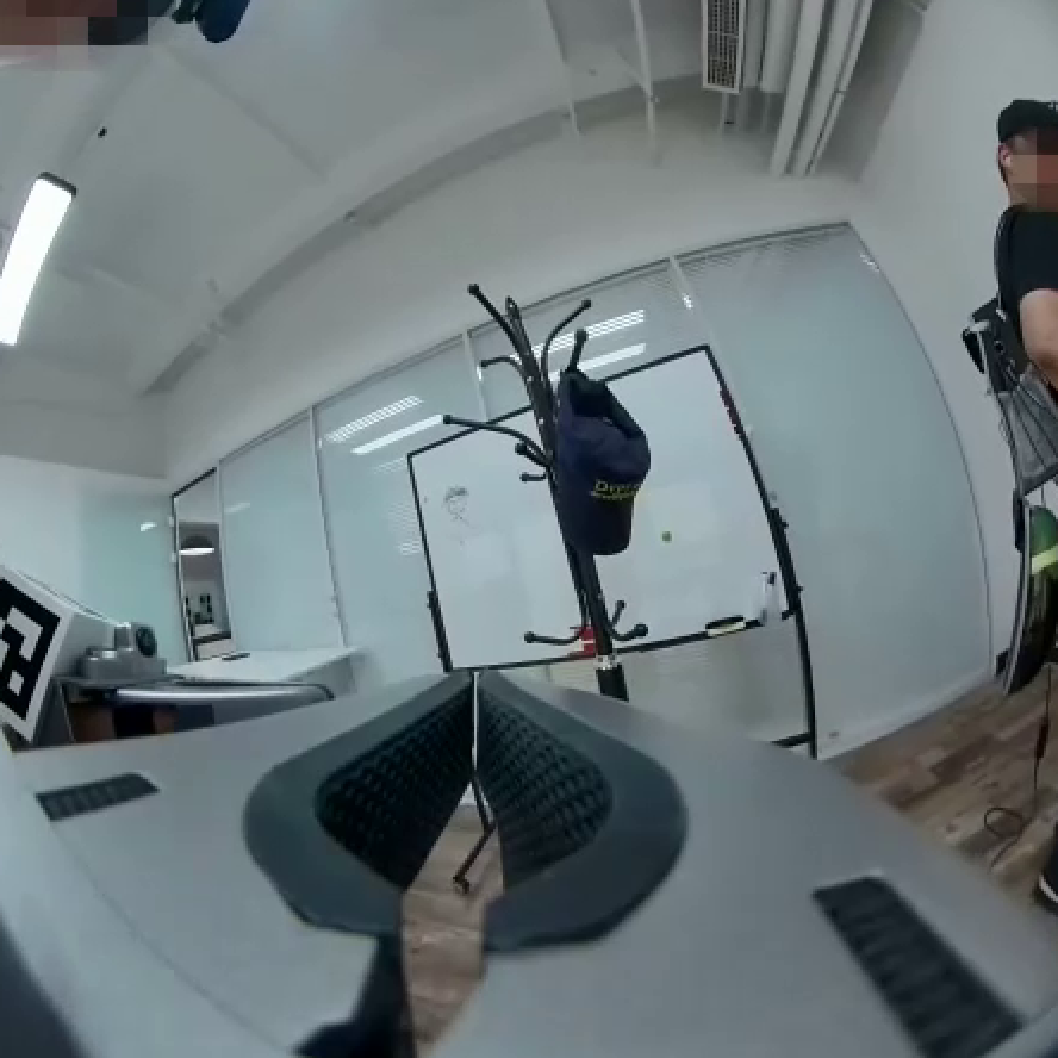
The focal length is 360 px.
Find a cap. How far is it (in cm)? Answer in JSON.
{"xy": [604, 451], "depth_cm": 46.0}
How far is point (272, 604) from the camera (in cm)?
210.2
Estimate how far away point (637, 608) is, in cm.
103.7
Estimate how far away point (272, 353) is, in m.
2.231
